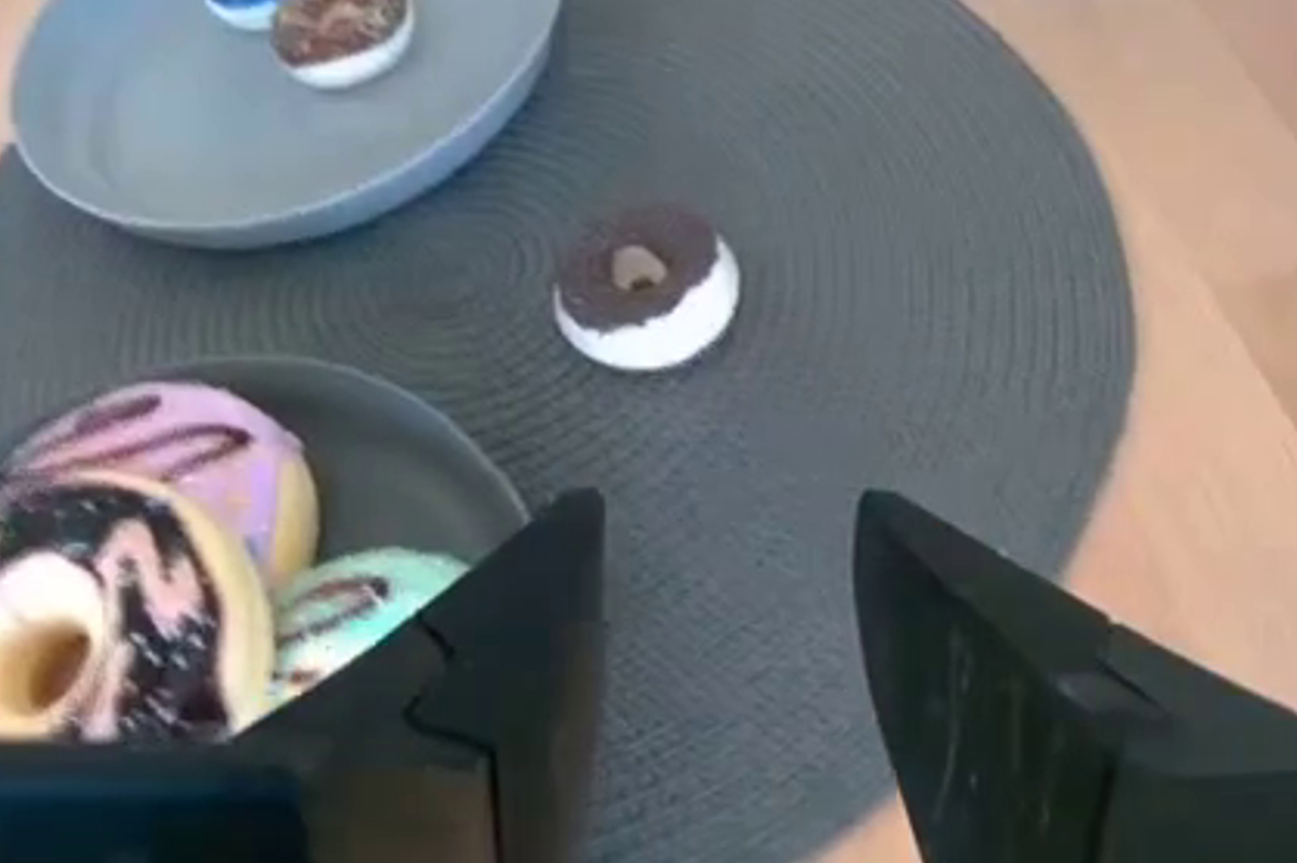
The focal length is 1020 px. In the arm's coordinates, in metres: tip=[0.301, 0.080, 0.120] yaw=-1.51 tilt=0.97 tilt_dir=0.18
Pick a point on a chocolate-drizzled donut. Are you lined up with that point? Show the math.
Chocolate-drizzled donut: at (41, 606)
Spot straight below the gripper: (797, 806)
Offset right in the image ≈ -0.138 m
Offset up in the image ≈ 0.027 m
Image right, in the arm's axes = (cos(yaw), sin(yaw)) = (cos(-1.51), sin(-1.51)) = (0.061, -0.998)
Image up, in the arm's axes = (-sin(yaw), cos(yaw)) = (0.998, 0.061)
Move = offset right · image right + offset up · image up = -0.138 · (0.061, -0.998) + 0.027 · (0.998, 0.061) = (0.019, 0.139) m
Goal = tip + move = (0.301, 0.080) + (0.019, 0.139) = (0.320, 0.219) m
Length of the move = √(0.019² + 0.139²) = 0.140 m
Lined up (within 0.02 m)? 0.140 ≥ 0.02, so no
